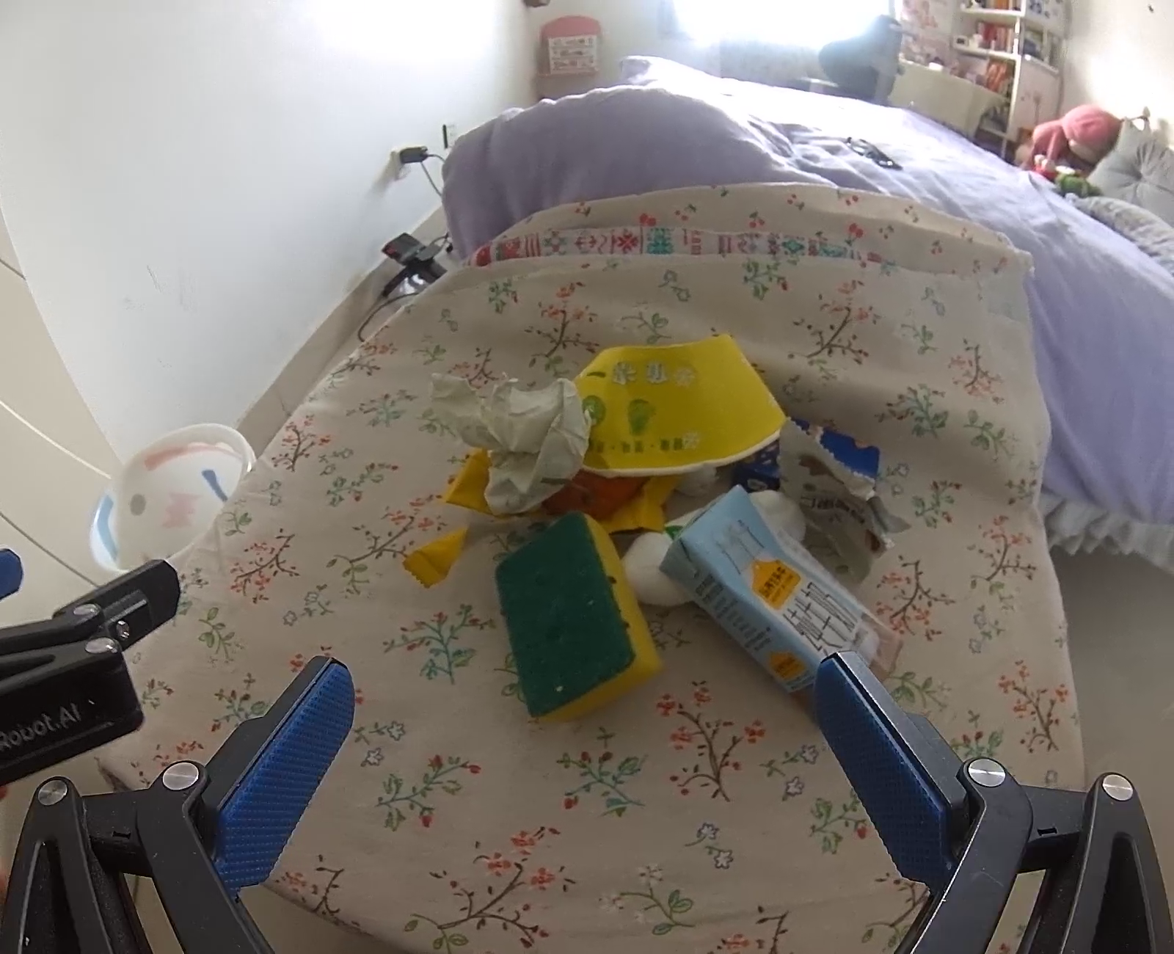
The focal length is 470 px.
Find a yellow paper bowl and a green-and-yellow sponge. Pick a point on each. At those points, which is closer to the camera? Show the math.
Yellow paper bowl: at (666, 409), depth ~ 24.8 cm
Green-and-yellow sponge: at (580, 641), depth ~ 19.4 cm
Depths: 19.4 < 24.8
Closer: green-and-yellow sponge
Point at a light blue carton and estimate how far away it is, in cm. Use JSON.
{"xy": [760, 584], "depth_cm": 19.8}
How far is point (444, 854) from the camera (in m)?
0.17
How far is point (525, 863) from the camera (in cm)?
16.6
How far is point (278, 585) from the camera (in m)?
0.25
